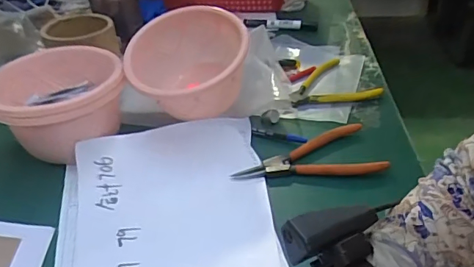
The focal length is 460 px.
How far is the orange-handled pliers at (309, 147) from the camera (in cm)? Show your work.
Edges: (230, 176), (389, 161)
True size across the line of sight ≈ 19.5 cm
Size in pixels = √((389 − 230)² + (176 − 161)²) = 160 px
Distance from the camera = focal length × true size ÷ size in pixels = 460 × 19.5 ÷ 160 = 56.1 cm
